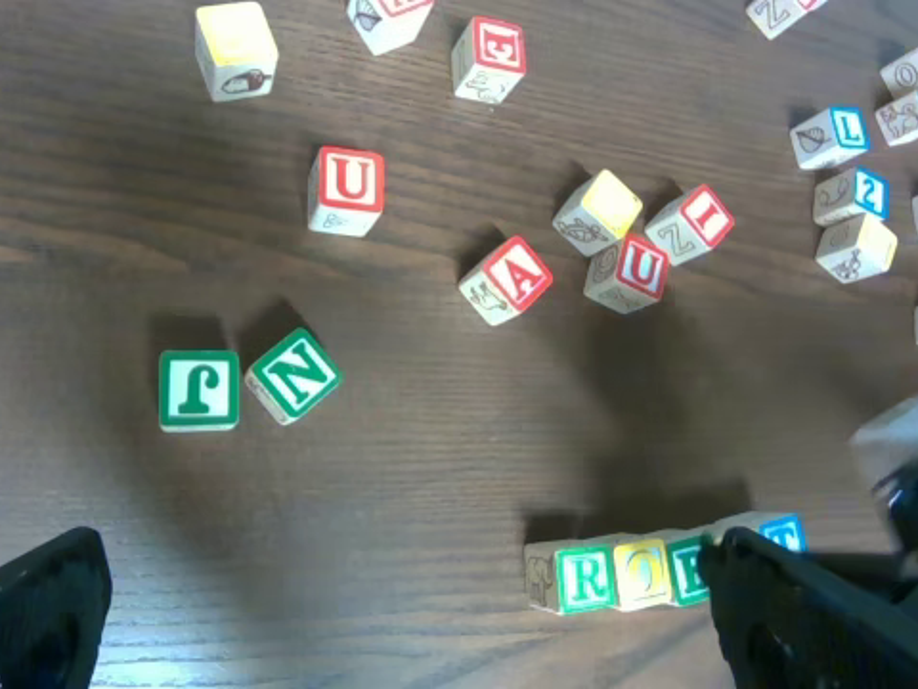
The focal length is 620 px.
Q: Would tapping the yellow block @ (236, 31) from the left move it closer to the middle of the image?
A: yes
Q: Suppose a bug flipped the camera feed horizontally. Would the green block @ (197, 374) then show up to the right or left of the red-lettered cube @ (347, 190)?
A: right
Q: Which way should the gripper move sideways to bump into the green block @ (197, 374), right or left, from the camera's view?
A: left
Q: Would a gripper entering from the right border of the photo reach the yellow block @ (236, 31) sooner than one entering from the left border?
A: no
